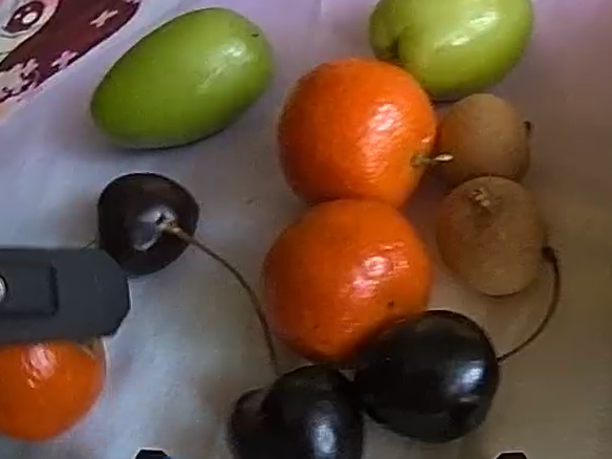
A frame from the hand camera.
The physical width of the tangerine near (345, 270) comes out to 3.5 cm.
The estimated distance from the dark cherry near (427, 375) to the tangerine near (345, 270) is 2.6 cm.
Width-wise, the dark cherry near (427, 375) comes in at 2.7 cm.
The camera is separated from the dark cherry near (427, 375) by 11.8 cm.
